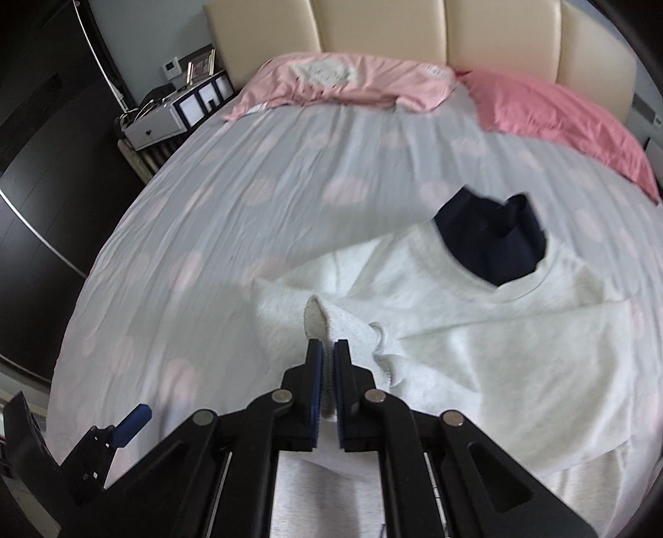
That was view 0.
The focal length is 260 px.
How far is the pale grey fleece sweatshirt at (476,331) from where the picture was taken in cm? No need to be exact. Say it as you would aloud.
twenty-three centimetres
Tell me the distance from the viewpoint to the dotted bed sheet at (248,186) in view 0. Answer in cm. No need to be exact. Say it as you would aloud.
forty-two centimetres
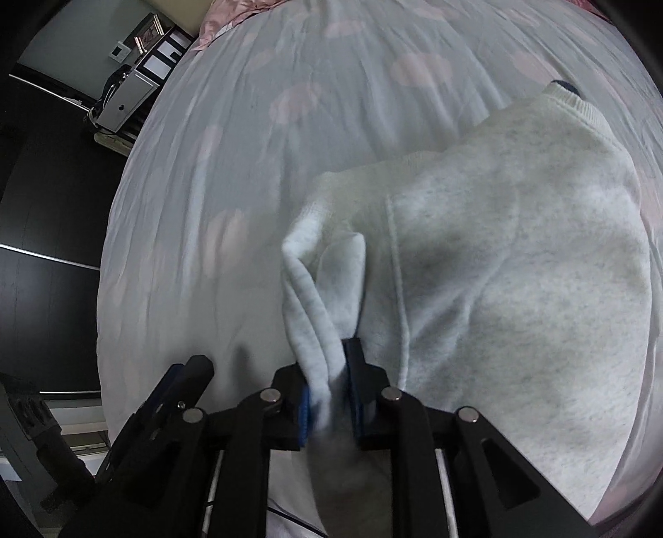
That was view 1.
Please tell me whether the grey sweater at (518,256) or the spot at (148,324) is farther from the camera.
the spot at (148,324)
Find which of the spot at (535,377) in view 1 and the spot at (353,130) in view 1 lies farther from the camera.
the spot at (353,130) in view 1
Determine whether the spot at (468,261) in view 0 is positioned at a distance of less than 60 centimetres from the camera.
yep
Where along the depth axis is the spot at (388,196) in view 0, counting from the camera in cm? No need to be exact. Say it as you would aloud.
thirty-five centimetres
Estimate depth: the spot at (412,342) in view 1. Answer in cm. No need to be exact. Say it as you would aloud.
twelve centimetres
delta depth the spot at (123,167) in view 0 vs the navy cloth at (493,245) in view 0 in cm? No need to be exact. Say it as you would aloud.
eighty-three centimetres
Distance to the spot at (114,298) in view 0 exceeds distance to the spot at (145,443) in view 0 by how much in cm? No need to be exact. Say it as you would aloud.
fourteen centimetres
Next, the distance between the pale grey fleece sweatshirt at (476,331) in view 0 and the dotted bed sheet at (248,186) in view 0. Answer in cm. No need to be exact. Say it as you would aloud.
forty-two centimetres
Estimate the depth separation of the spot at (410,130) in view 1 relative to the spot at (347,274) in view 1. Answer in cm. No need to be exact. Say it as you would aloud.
six centimetres
